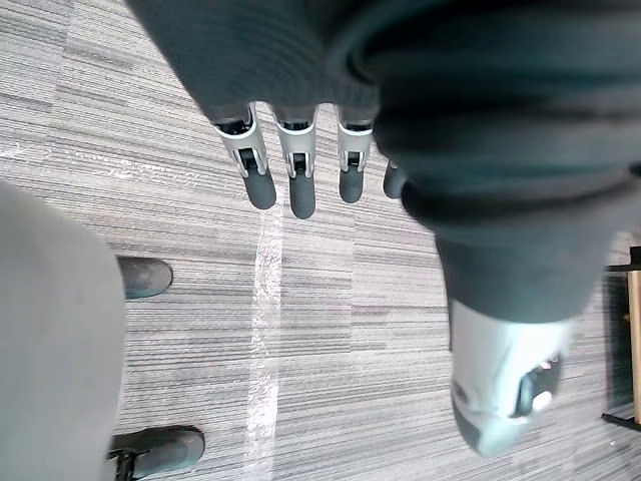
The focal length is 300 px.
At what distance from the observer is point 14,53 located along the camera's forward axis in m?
0.44

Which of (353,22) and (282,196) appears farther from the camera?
(282,196)

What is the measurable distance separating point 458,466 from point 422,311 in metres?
0.40

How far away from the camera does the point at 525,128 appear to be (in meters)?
0.04

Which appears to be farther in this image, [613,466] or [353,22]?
[613,466]

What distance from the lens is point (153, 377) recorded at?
48.4 cm

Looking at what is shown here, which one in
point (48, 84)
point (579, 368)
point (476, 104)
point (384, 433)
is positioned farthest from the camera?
point (579, 368)

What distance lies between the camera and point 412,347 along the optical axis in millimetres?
711

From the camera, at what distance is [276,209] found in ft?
1.93

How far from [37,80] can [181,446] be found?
0.60 m

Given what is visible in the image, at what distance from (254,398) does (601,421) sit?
1.27m

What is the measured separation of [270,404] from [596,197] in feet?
2.00

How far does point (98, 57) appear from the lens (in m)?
0.49

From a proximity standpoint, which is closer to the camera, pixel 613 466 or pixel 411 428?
pixel 411 428

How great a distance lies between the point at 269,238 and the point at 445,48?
54.9 cm

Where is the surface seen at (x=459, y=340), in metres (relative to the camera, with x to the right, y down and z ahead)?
(0.034, 0.024, 0.078)

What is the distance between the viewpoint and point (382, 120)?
6.1 centimetres

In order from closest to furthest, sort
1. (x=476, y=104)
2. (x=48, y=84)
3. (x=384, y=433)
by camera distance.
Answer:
1. (x=476, y=104)
2. (x=48, y=84)
3. (x=384, y=433)

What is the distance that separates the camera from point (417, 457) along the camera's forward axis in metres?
0.69

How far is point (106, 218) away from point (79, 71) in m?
0.24

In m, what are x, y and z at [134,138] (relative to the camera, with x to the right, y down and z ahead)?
(-0.319, -0.182, 0.500)

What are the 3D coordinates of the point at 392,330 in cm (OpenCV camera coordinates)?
(14.6, 18.5, 68.9)

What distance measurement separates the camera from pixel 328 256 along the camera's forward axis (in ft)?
2.06
